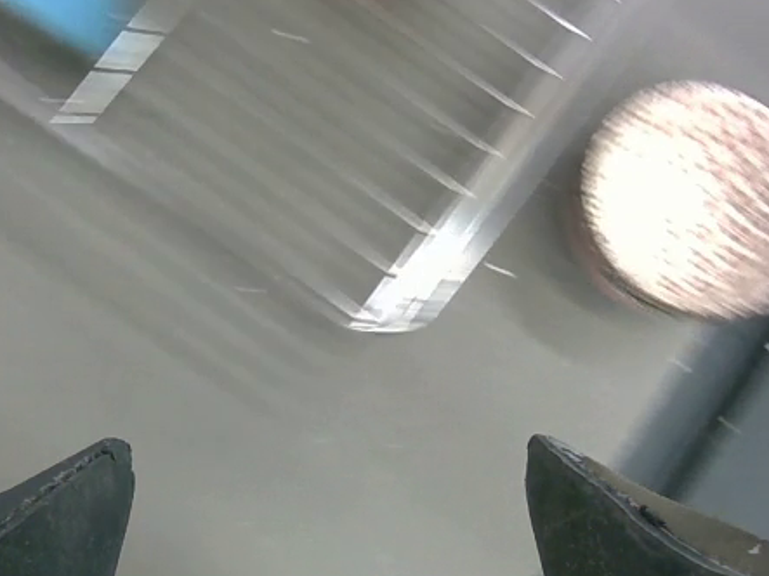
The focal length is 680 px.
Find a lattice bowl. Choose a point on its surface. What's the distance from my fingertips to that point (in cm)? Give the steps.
Where the fingertips would meet: at (325, 454), depth ≈ 14.9 cm
Lattice bowl: at (707, 198), depth ≈ 32.7 cm
Forward = object depth − fingertip depth = 32.7 − 14.9 = 17.8 cm
Right of the fingertips ≈ 18.7 cm
Down from the fingertips ≈ -10.1 cm
Straight-line distance = √(forward² + right² + down²) = √(17.8² + 18.7² + (-10.1)²) = 27.7 cm
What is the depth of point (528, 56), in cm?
40.2
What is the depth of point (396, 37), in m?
0.40
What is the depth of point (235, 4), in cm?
39.4
